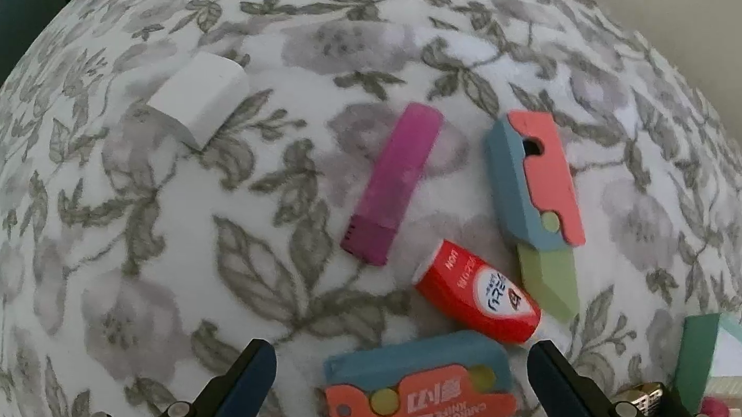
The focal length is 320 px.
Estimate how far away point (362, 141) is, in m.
0.145
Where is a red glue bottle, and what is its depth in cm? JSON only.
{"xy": [477, 293], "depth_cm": 11.6}
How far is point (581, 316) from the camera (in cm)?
14.1
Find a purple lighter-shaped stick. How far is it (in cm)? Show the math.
Pixel: (396, 191)
Edges: (371, 173), (414, 191)
Apparent span = sqrt((414 - 371)**2 + (191 - 173)**2) = 47 px
Physical span ~ 2.0 cm
Distance = focal length * physical span / apparent span = 320 * 2.0 / 47 = 13.6 cm
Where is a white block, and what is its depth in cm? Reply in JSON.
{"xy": [199, 99], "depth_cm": 11.4}
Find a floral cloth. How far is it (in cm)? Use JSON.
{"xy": [192, 261], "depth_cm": 12.2}
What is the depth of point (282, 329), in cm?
12.3
